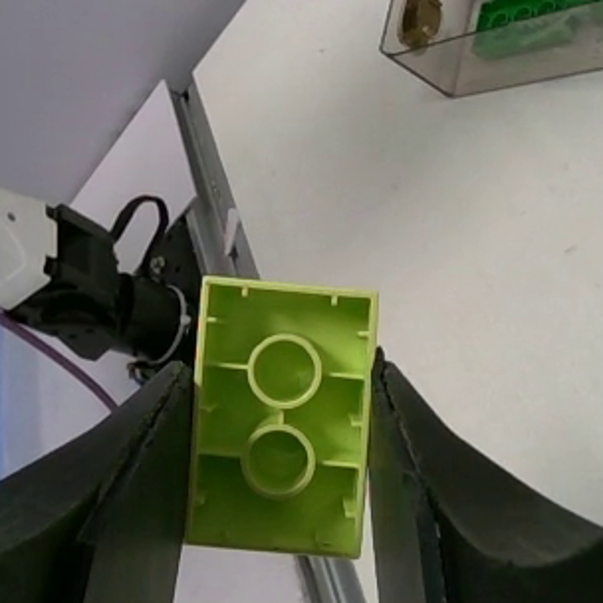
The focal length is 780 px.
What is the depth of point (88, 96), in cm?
80.7
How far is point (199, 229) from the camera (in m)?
0.675
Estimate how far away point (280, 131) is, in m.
0.631
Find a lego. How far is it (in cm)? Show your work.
Position in the image: (282, 350)
Opposite edges: (271, 551), (291, 286)
Span in pixels = sqrt((291 - 271)^2 + (551 - 286)^2) = 266 px
Actual span: about 4.7 cm
Depth = focal length * actual span / span in pixels = 780 * 4.7 / 266 = 13.8 cm
